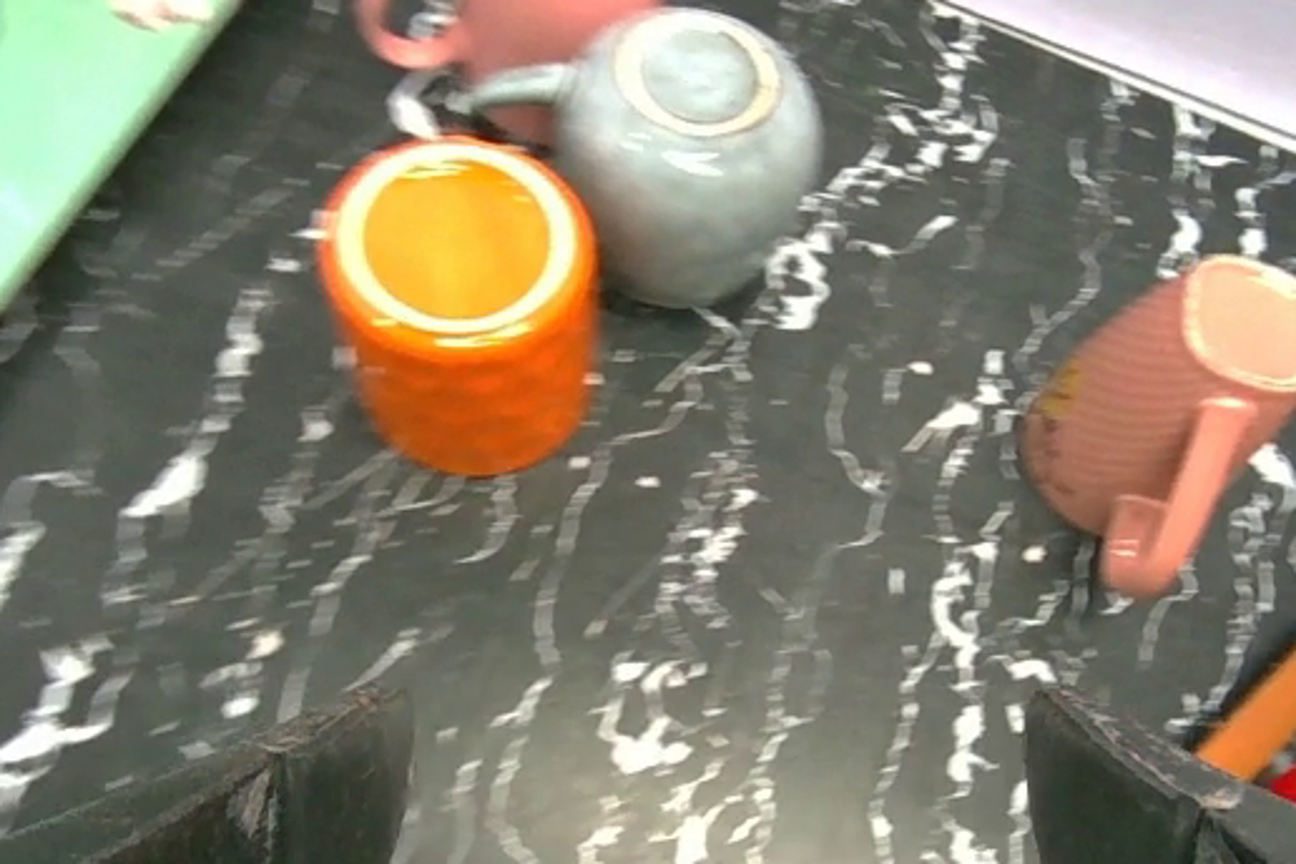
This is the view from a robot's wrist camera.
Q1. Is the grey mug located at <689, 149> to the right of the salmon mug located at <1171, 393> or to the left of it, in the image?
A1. left

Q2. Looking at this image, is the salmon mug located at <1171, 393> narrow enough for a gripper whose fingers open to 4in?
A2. Yes.

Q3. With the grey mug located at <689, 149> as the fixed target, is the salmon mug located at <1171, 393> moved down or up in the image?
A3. up

